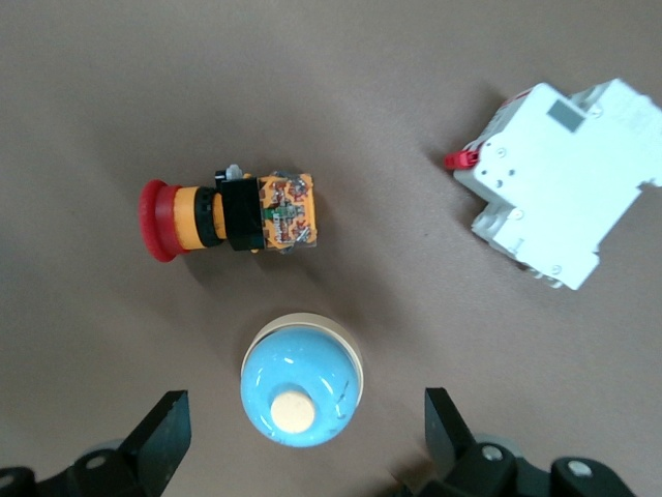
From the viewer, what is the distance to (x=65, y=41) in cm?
19.4

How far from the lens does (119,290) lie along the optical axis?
21.5cm

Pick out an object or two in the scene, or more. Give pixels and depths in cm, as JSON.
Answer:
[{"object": "blue bell", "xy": [301, 380], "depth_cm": 18.1}]

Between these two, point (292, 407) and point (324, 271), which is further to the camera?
point (324, 271)

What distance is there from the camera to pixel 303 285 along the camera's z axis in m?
0.210

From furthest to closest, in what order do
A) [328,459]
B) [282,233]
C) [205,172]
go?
1. [328,459]
2. [205,172]
3. [282,233]

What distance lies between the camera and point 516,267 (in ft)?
0.662

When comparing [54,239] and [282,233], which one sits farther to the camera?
[54,239]

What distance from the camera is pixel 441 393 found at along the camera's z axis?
13.9cm

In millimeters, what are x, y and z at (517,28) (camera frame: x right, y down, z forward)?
(85, -102, 183)

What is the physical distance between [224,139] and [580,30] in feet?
0.571

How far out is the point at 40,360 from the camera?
225 mm

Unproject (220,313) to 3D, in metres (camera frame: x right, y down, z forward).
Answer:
(-0.060, 0.034, 0.214)

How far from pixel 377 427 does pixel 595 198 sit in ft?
0.515

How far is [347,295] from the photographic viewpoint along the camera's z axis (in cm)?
20.9

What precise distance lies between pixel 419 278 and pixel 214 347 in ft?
0.382

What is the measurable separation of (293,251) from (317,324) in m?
0.039

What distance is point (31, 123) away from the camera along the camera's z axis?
0.660 ft
